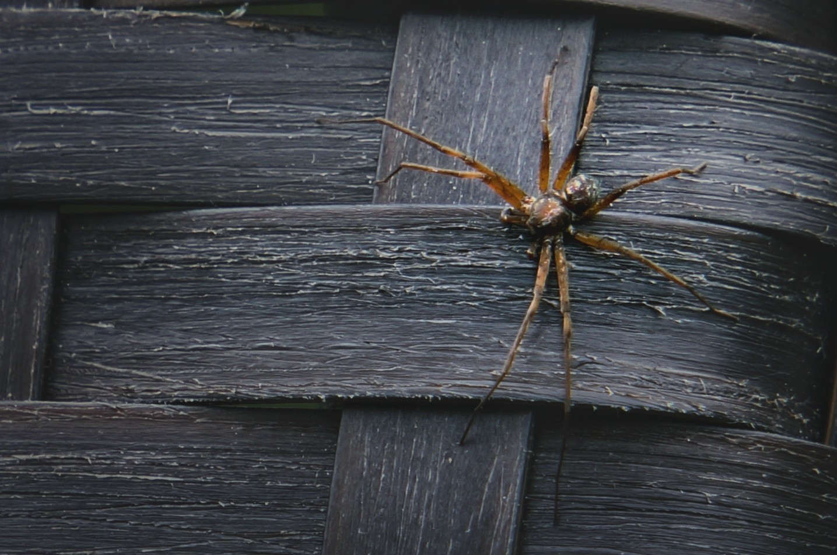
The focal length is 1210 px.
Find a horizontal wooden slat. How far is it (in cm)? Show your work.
Pixel: (434, 314)
Edge pixels: (59, 297), (827, 326)
Size in the image = sqrt((827 - 59)**2 + (326 - 297)**2) = 769 px
True size ~ 6.0 cm
Depth = focal length * true size / size in the image = 1210 * 6.0 / 769 = 9.4 cm
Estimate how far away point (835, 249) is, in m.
0.095
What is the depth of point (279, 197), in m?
0.099
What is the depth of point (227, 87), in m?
0.100
